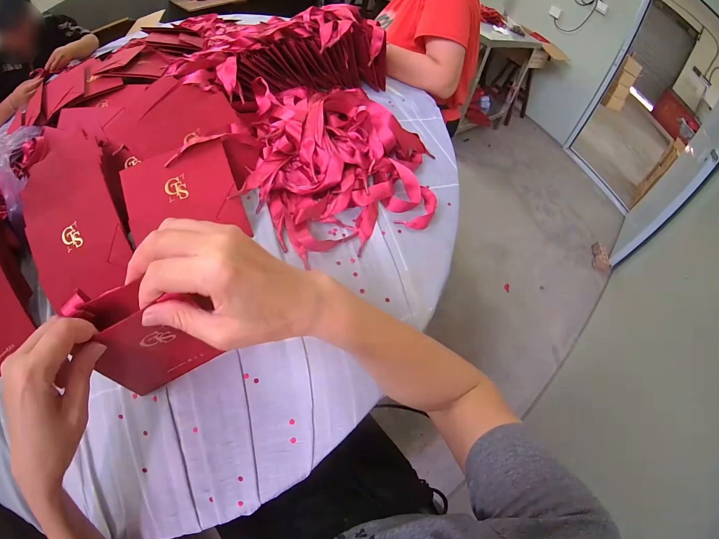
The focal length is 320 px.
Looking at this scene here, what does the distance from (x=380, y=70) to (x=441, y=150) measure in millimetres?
201

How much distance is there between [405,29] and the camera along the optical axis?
0.587 m

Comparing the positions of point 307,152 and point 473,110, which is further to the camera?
point 473,110

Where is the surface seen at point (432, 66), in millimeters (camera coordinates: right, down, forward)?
(159, -420, 558)

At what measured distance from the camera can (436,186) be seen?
17.57 inches

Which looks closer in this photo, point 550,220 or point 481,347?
point 481,347

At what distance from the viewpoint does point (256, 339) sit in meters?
0.189

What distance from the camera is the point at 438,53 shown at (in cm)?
55.6

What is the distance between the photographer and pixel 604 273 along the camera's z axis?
1510mm

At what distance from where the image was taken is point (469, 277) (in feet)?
4.552

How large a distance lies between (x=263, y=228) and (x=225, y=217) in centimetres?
4.9

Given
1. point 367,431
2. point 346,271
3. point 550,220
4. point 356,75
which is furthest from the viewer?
point 550,220

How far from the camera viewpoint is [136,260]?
16.3cm

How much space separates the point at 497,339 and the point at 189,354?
125.0cm

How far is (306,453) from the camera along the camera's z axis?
0.258 m

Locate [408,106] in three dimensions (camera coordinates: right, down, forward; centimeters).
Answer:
(9.8, -31.1, 55.2)

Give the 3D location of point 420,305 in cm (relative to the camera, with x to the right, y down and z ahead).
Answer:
(6.7, 4.0, 35.0)

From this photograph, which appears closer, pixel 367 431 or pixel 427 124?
pixel 367 431

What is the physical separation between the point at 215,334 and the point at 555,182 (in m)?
2.301

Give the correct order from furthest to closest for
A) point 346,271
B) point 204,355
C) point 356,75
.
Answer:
point 356,75, point 346,271, point 204,355

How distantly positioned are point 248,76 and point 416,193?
31.9 centimetres

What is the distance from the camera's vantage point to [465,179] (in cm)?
168.5

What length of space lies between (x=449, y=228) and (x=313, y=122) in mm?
225
